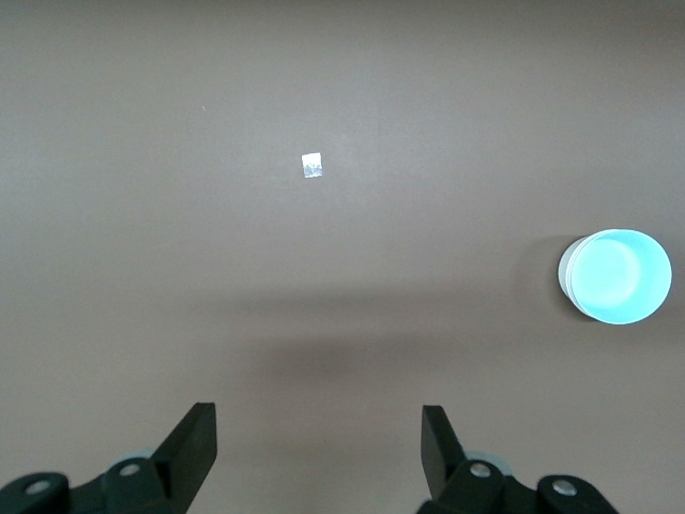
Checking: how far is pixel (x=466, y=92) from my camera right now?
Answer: 0.544 m
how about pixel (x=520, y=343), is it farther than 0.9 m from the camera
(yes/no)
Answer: no
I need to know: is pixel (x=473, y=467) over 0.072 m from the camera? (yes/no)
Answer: yes
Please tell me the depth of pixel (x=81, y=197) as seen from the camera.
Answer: 0.560 m
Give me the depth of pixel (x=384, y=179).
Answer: 0.557 m
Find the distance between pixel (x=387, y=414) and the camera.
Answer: 0.594 m
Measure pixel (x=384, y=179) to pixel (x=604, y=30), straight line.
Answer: 0.342 m
